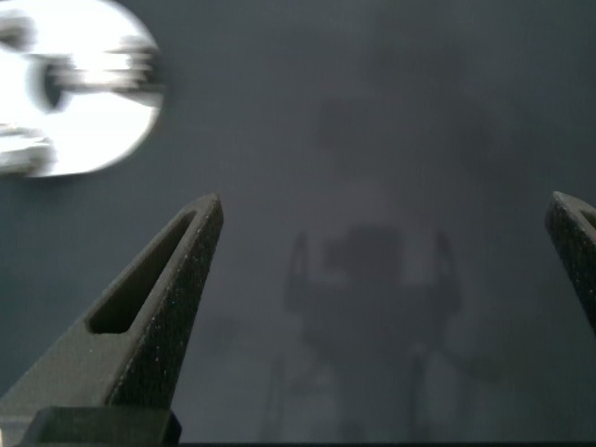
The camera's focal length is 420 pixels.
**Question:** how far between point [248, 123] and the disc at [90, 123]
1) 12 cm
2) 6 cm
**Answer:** 1

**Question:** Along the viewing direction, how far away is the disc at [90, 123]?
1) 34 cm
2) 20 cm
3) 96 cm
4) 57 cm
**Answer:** 1

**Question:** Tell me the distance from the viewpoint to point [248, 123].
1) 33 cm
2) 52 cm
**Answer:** 1

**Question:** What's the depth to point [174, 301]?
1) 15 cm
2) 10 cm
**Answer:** 2

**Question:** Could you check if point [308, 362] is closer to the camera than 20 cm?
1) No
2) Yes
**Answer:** 1

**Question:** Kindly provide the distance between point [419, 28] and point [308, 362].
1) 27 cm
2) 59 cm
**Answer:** 1

